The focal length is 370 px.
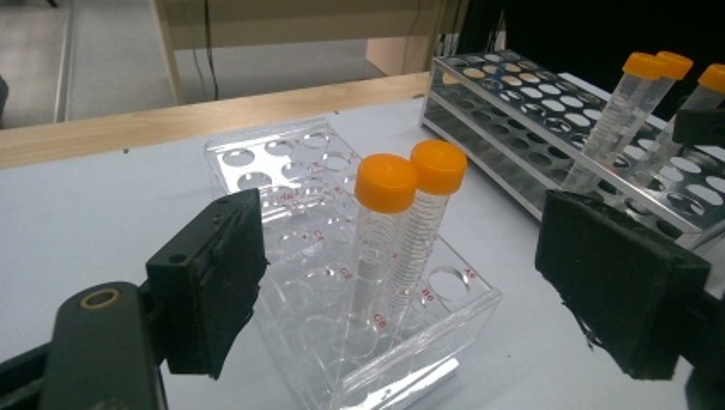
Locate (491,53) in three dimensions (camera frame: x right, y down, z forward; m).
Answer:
(0.129, -0.152, 0.371)

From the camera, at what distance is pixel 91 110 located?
64.96 inches

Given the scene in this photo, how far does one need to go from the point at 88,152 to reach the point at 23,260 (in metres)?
0.145

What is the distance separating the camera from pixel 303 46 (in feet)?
8.037

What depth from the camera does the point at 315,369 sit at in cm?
13.3

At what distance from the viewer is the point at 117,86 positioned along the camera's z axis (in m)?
1.844

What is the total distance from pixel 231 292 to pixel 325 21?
1622 mm

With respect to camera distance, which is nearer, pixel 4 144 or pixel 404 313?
pixel 404 313

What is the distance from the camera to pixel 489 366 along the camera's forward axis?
0.205m

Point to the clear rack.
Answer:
(342, 274)

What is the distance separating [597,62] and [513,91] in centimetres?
104.9

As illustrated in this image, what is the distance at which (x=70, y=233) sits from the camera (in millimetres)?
242

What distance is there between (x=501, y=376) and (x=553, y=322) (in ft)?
0.185

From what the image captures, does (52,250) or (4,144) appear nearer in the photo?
(52,250)

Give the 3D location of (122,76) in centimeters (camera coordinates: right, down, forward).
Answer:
(-126.1, -67.9, 193.2)

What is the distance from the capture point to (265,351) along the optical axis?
7.80 inches

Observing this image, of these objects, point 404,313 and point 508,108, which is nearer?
point 404,313

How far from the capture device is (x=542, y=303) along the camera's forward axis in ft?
0.793
